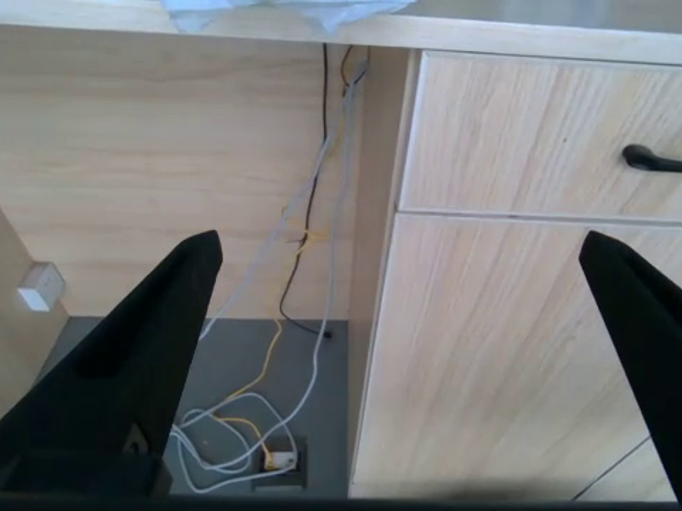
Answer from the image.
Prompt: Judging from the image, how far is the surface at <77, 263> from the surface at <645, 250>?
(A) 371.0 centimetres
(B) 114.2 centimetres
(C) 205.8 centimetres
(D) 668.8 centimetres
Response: B

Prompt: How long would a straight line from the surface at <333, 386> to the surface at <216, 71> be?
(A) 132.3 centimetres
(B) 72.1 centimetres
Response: B

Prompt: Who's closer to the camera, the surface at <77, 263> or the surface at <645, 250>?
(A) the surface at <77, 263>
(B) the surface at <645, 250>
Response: B

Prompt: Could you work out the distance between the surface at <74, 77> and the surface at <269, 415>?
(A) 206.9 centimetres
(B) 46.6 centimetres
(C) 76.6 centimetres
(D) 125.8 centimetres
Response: C

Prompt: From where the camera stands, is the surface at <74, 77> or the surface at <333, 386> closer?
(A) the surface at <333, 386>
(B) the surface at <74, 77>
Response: B

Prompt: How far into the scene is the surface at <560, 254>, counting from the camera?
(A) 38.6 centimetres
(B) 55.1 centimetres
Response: A

